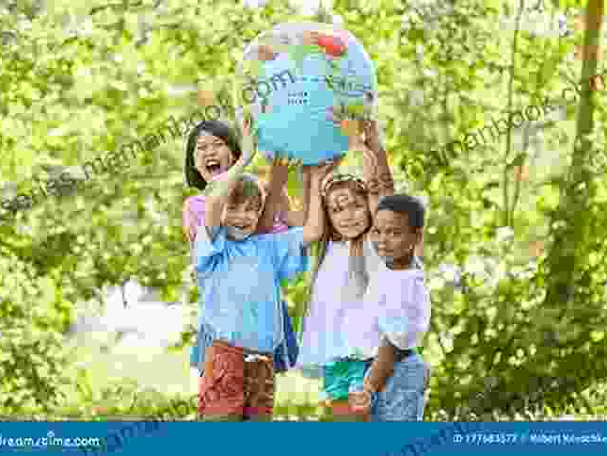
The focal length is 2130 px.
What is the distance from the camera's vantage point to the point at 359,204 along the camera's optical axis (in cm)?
791

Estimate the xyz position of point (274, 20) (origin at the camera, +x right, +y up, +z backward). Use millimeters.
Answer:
(-146, 1040, -10680)

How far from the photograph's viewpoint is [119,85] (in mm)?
10867

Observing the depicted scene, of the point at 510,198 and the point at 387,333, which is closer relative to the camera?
the point at 387,333

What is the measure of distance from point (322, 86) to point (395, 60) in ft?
9.17

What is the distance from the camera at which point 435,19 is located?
10.8m

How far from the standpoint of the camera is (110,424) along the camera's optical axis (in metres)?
9.44

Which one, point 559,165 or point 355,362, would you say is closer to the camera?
point 355,362

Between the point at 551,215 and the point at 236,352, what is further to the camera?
the point at 551,215

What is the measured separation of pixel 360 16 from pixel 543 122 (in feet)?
3.51

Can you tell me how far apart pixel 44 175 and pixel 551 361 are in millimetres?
2720

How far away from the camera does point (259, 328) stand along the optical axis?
26.3 feet

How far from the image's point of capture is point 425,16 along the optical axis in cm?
1076

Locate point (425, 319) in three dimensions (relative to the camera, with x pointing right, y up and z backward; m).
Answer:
(0.46, -0.34, -7.96)

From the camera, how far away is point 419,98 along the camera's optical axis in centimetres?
1087

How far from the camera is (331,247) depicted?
7.99 metres

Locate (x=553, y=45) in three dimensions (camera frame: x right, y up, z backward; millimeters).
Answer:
(1263, 919, -10750)

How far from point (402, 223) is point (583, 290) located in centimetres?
301

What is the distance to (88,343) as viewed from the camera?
10984 mm

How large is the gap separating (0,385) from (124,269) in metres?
0.88

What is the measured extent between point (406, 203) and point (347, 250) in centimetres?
28
